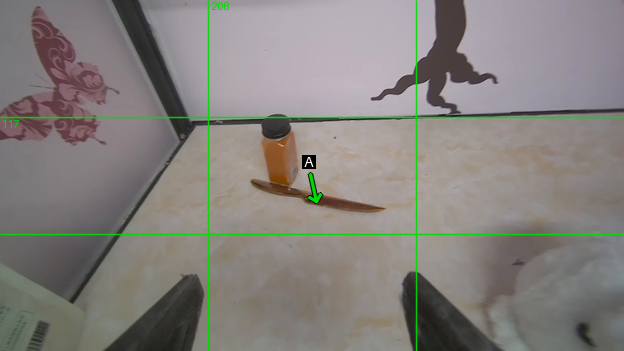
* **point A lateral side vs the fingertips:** right
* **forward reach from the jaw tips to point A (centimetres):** 23.5
